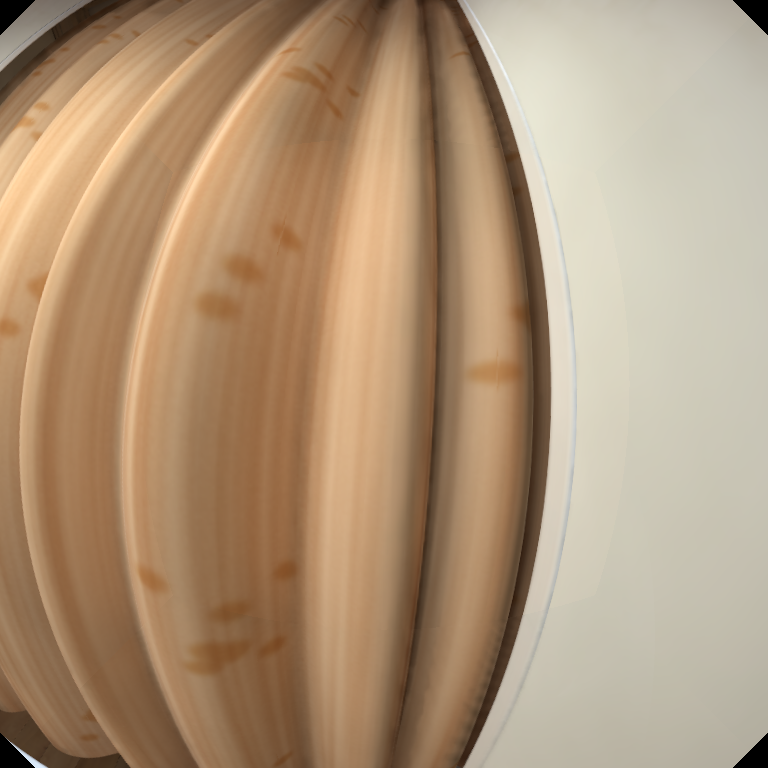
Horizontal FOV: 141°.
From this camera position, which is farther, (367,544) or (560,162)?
(367,544)

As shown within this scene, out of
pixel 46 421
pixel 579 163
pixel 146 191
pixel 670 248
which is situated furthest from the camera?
pixel 146 191

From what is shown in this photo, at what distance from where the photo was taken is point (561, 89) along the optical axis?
0.094 meters

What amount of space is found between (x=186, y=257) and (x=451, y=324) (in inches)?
7.86

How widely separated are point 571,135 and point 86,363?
32.4 cm

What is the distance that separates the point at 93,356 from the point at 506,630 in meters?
0.436

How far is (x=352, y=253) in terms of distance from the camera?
217 mm

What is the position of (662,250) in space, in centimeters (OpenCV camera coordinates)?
(9.0, -4.3, 6.6)

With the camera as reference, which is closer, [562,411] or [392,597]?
[562,411]

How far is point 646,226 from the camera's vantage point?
2.77 inches

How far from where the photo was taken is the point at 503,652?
224 millimetres

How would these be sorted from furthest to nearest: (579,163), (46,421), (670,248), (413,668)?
1. (413,668)
2. (46,421)
3. (579,163)
4. (670,248)

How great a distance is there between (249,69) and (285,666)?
0.659 meters

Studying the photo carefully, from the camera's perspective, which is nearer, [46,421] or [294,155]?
[46,421]

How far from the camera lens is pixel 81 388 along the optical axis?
14.7 cm

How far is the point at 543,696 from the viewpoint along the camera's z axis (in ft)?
0.239

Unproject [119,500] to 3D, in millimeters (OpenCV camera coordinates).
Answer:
(-204, 90, 168)

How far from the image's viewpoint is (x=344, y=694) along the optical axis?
15.6 cm

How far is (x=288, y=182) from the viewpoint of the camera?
198mm

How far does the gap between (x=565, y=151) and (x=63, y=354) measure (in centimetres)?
32.2

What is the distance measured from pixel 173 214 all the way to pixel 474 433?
304 millimetres

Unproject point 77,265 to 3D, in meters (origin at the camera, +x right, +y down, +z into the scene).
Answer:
(-0.219, -0.085, 0.134)

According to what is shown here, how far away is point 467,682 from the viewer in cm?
17.0
